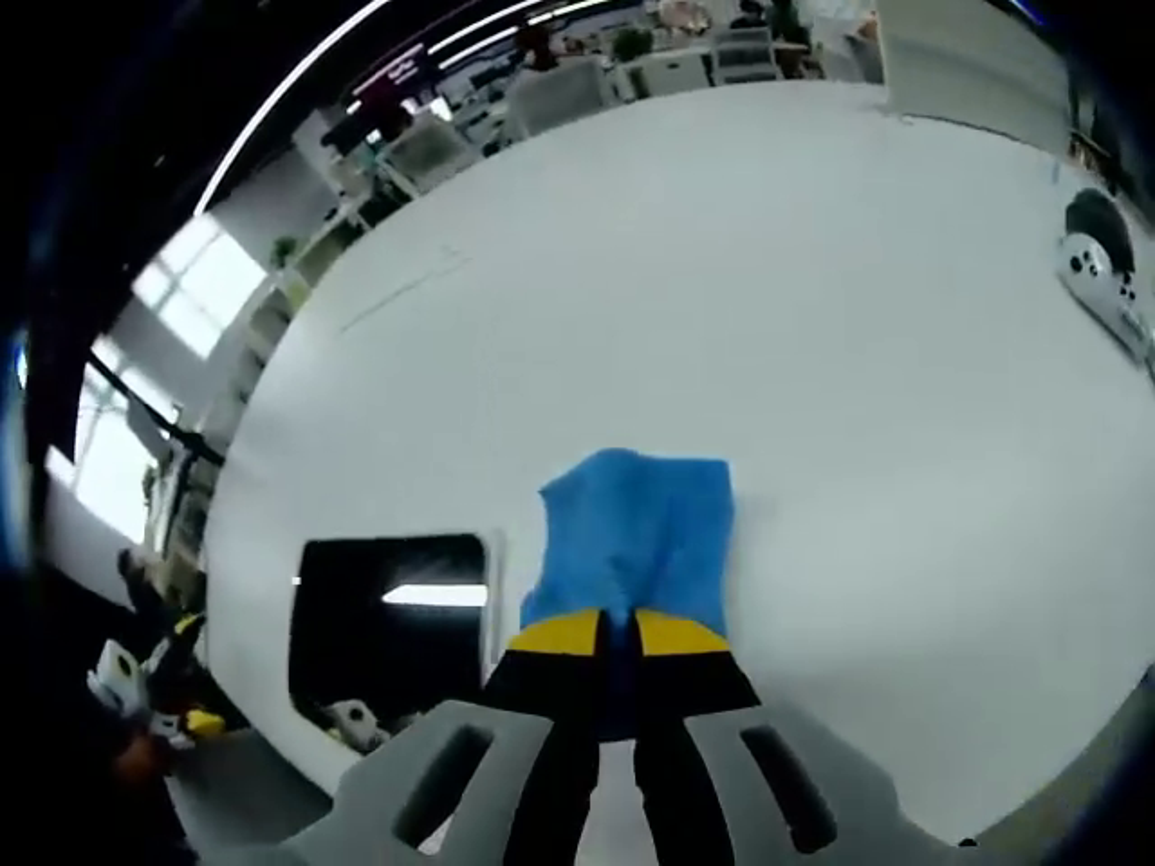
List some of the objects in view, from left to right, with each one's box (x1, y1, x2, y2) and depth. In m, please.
1. black tablet: [289, 534, 491, 731]; 0.185 m
2. white office chair: [379, 112, 482, 195]; 1.414 m

